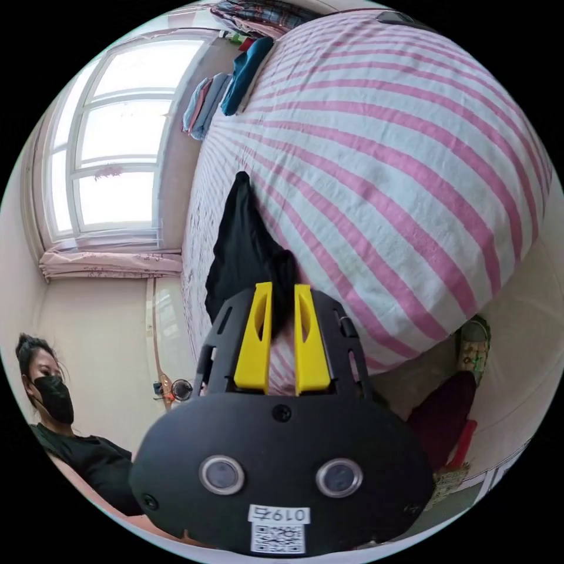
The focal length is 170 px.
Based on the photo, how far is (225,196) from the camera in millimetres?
597

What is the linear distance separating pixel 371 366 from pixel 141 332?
2990mm

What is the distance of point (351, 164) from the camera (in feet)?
0.53

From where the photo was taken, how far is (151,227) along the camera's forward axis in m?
2.30

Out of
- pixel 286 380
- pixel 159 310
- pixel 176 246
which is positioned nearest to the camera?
pixel 286 380

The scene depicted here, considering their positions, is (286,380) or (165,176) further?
(165,176)

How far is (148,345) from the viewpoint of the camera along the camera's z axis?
6.146 ft

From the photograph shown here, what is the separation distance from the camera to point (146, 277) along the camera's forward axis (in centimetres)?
245.6

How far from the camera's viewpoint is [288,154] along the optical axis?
25.3cm

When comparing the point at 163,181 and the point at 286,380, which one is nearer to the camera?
the point at 286,380

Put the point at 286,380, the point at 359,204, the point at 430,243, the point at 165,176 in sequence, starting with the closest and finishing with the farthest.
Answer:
the point at 430,243
the point at 359,204
the point at 286,380
the point at 165,176

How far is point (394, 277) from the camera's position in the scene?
0.14m

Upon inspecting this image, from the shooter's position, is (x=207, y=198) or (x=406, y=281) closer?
(x=406, y=281)

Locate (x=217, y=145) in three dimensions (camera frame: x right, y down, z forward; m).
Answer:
(-0.426, -0.887, 0.769)

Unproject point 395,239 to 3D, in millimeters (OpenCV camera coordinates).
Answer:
(104, -44, 131)

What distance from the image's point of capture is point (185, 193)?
2045 millimetres

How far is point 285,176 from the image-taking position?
0.888 ft

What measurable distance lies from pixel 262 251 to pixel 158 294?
310.3 centimetres

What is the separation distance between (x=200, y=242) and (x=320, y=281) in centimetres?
121.1

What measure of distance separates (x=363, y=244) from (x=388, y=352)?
0.436ft

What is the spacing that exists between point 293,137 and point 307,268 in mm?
255

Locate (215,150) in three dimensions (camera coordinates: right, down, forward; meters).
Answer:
(-0.444, -0.875, 0.793)

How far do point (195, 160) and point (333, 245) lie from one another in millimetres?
2653
